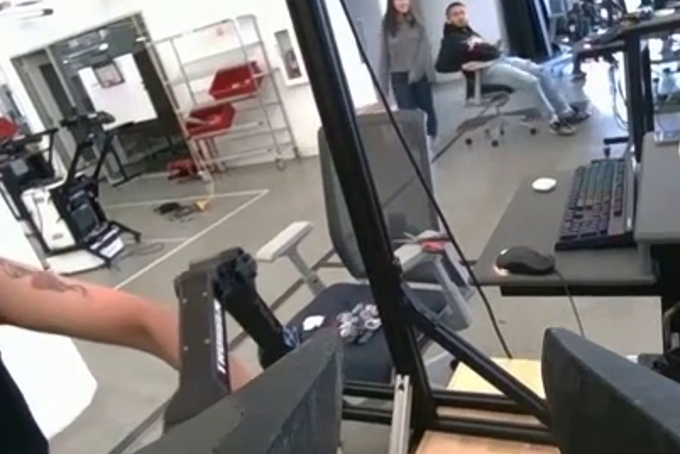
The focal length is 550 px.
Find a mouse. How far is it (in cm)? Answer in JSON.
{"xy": [525, 261], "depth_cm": 109.4}
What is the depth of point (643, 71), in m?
3.257
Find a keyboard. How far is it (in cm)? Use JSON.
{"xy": [599, 207], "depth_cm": 120.0}
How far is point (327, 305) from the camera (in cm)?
192.2
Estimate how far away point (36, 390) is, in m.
2.504
